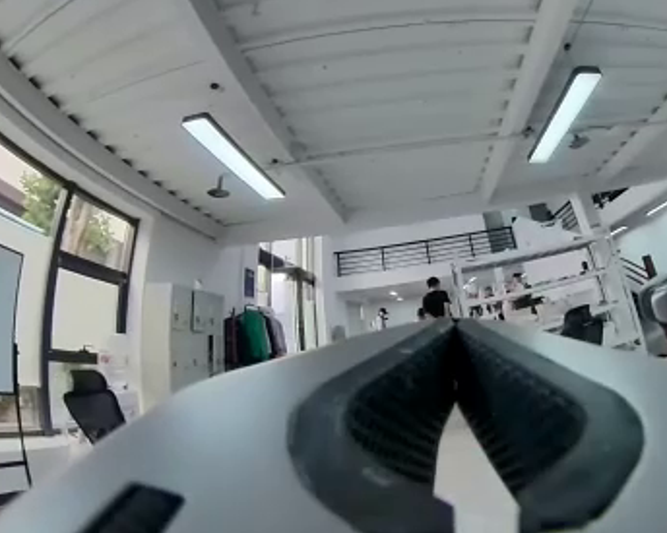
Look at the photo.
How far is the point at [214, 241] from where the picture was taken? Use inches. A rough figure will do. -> I'd estimate 178 in.
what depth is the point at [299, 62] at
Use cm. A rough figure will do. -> I'd say 163 cm.
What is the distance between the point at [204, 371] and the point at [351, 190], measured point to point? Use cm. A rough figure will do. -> About 259 cm apart.
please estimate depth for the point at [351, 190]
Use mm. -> It's roughly 3479 mm from the lens.
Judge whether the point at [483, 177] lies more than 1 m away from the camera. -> Yes.
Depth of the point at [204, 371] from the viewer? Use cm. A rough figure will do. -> Its depth is about 338 cm.
